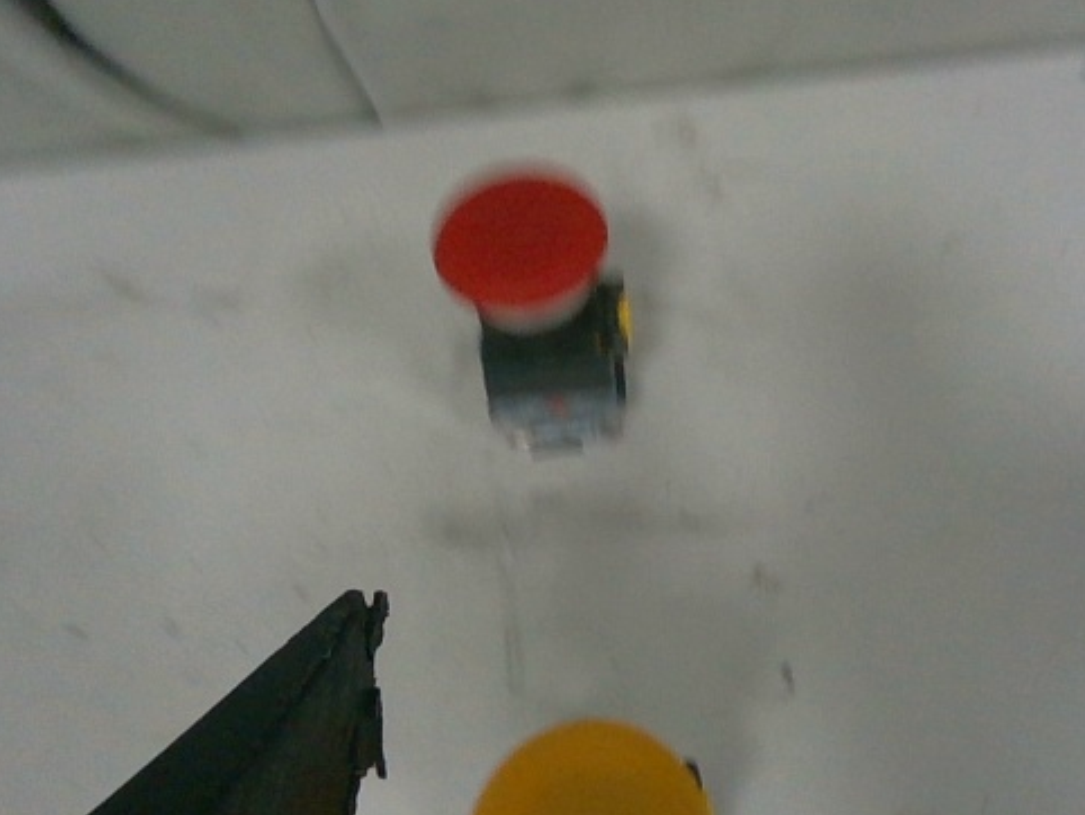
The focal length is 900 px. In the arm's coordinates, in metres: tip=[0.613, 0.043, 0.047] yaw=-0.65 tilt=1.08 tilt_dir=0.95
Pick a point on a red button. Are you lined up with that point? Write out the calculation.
Red button: at (527, 293)
Where the gripper would land if lowered vertically: (696, 770)
Offset right in the image ≈ -0.032 m
Offset up in the image ≈ 0.075 m
Image right, in the arm's axes = (cos(yaw), sin(yaw)) = (cos(-0.65), sin(-0.65)) = (0.796, -0.605)
Image up, in the arm's axes = (-sin(yaw), cos(yaw)) = (0.605, 0.796)
Move = offset right · image right + offset up · image up = -0.032 · (0.796, -0.605) + 0.075 · (0.605, 0.796) = (0.020, 0.079) m
Target = tip + move = (0.613, 0.043) + (0.020, 0.079) = (0.633, 0.122) m
Length of the move = √(0.020² + 0.079²) = 0.081 m
Lined up (within 0.02 m)? 0.081 ≥ 0.02, so no
